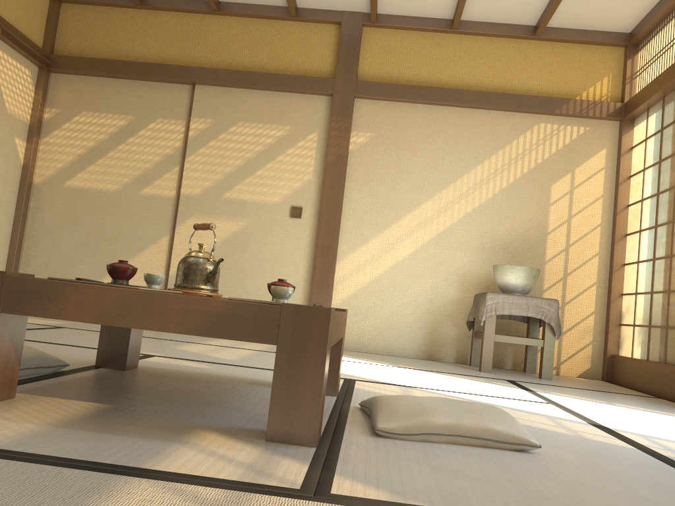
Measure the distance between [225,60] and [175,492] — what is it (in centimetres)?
488

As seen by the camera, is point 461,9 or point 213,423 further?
point 461,9

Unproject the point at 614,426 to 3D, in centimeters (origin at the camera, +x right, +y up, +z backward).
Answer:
(112, -70, -237)

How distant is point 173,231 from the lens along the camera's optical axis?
5.21 meters

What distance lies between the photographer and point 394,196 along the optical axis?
512 cm

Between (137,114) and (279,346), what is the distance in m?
4.49

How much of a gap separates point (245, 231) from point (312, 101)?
1317 millimetres

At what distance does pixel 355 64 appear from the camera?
17.0ft

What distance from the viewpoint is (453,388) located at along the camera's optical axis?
3065 mm

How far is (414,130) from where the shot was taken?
16.9 ft

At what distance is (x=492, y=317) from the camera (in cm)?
433

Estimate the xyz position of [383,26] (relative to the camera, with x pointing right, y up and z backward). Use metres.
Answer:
(0.41, 2.03, -5.23)

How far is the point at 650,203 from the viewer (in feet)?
14.8

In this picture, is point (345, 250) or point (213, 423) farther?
point (345, 250)

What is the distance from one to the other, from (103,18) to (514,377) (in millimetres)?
4791

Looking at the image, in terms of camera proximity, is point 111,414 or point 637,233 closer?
point 111,414

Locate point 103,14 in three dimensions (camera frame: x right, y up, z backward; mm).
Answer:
(-2183, 2220, -5446)

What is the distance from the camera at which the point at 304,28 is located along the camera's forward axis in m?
5.32

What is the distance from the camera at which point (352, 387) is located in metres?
2.65

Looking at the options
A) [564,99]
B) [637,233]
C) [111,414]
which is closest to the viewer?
[111,414]

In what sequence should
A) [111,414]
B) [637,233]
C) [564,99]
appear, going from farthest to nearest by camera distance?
[564,99] → [637,233] → [111,414]

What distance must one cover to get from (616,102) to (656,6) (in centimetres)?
78

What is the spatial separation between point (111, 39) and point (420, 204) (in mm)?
3236
